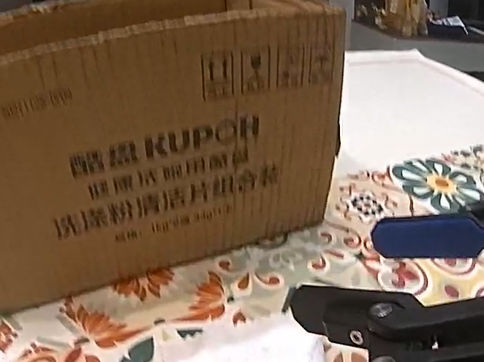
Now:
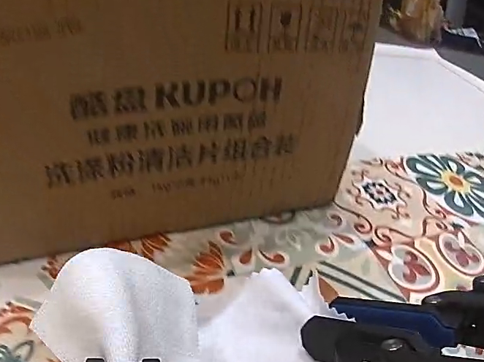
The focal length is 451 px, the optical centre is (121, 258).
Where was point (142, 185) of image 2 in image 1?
[142, 227]
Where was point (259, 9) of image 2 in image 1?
[231, 57]
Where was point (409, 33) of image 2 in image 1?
[395, 30]
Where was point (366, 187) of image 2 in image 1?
[354, 202]
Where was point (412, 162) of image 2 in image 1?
[398, 170]
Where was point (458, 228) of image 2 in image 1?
hidden
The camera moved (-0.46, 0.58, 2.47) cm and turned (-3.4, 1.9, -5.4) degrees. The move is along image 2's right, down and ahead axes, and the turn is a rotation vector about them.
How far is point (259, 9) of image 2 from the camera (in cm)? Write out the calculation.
Same point in image 1: (231, 57)
Lens distortion: too large to triangulate
Estimated depth ≈ 16.6 cm
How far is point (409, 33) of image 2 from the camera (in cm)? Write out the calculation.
Same point in image 1: (395, 30)
Lens distortion: too large to triangulate
Estimated depth ≈ 179.5 cm
